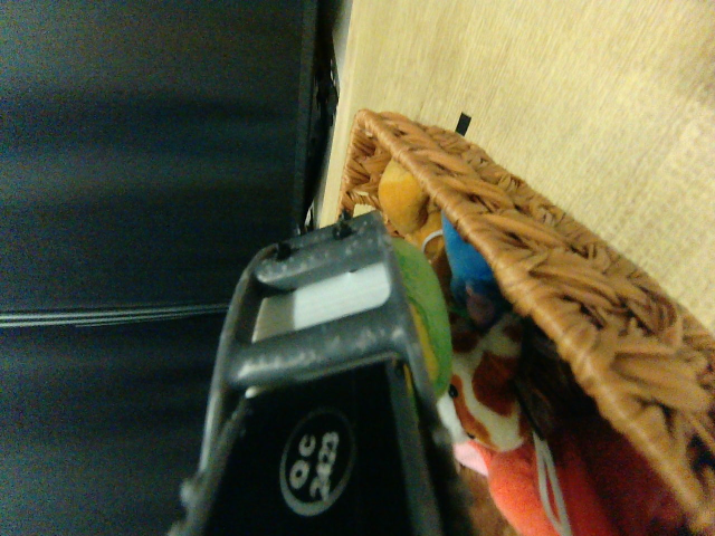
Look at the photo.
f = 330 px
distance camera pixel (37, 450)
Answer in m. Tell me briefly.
0.567 m or so.
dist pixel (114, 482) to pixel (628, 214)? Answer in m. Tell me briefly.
Around 0.857 m.
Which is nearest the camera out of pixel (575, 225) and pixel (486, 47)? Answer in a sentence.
Pixel (575, 225) is closer to the camera.
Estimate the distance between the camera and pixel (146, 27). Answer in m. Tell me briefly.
Approximately 0.396 m.
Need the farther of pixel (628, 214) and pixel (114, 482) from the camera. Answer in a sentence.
It's pixel (114, 482).
